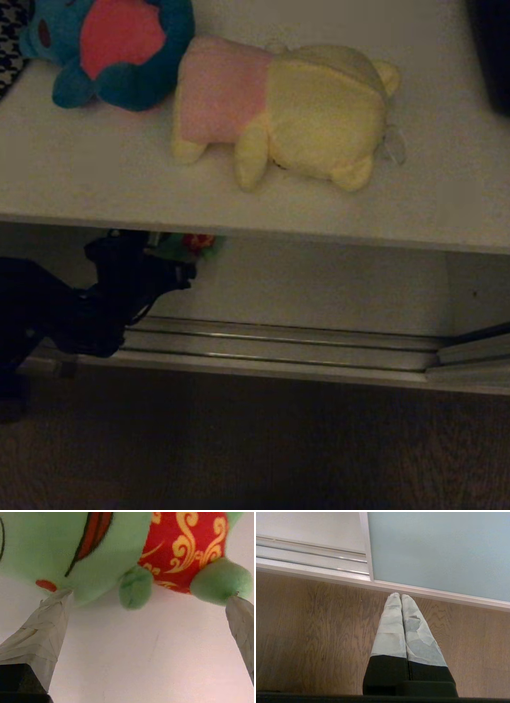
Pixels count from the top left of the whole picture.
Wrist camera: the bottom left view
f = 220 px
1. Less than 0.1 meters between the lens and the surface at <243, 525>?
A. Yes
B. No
B. No
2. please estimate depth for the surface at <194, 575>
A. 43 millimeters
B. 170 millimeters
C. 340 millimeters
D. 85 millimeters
B. 170 millimeters
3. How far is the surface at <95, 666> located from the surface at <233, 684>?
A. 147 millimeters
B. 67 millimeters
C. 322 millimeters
A. 147 millimeters
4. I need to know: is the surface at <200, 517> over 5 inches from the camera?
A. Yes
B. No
A. Yes
